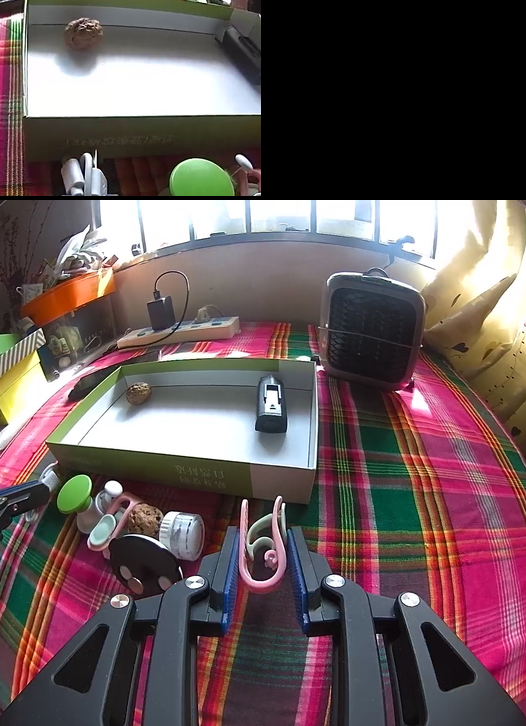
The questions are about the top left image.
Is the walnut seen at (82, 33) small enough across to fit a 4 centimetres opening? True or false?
true
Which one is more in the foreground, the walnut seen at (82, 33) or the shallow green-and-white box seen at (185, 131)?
the shallow green-and-white box
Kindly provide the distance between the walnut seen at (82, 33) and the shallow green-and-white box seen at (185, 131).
10.9 centimetres
